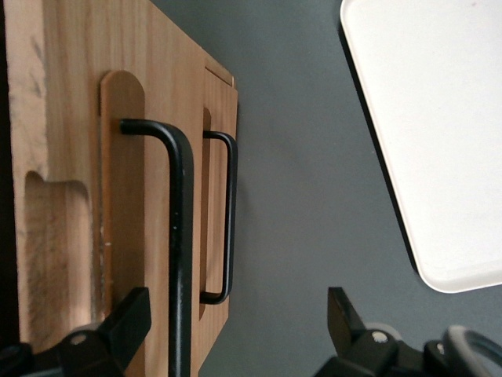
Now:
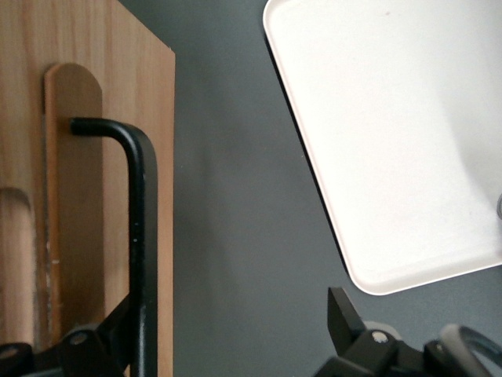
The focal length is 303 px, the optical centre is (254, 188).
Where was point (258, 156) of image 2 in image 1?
[328, 151]
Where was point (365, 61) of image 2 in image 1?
[446, 55]
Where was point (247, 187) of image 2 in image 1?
[315, 181]
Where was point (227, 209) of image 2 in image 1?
[293, 202]
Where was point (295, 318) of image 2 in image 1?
[358, 312]
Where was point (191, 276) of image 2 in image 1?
[255, 267]
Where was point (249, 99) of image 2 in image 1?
[321, 93]
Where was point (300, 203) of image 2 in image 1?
[369, 199]
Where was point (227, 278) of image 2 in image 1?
[291, 270]
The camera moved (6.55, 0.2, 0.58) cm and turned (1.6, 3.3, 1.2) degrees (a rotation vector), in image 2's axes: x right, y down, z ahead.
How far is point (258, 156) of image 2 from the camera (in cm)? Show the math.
In image 1: (328, 151)
Lens distortion: small
With the camera's turn undone = (328, 151) rotated by (-1.6, -3.3, -1.2) degrees = (309, 159)
Shift in x = 309 − 258 = 51 px
Pixels from centre = 309 − 254 = 55 px
Depth = (focal length × move right − pixels from centre × move ahead) ÷ shift = (303 × 6.55 − 55 × 0.58) ÷ 51 = (1984.65 − 31.9) ÷ 51 = 1952.75 ÷ 51 = 38.3 cm
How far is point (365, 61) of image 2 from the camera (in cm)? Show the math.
In image 1: (446, 55)
Lens distortion: small
With the camera's turn undone = (446, 55) rotated by (-1.6, -3.3, -1.2) degrees = (418, 66)
Shift in x = 418 − 365 = 53 px
Pixels from centre = 418 − 254 = 164 px
Depth = (focal length × move right − pixels from centre × move ahead) ÷ shift = (303 × 6.55 − 164 × 0.58) ÷ 53 = (1984.65 − 95.12) ÷ 53 = 1889.53 ÷ 53 = 35.7 cm
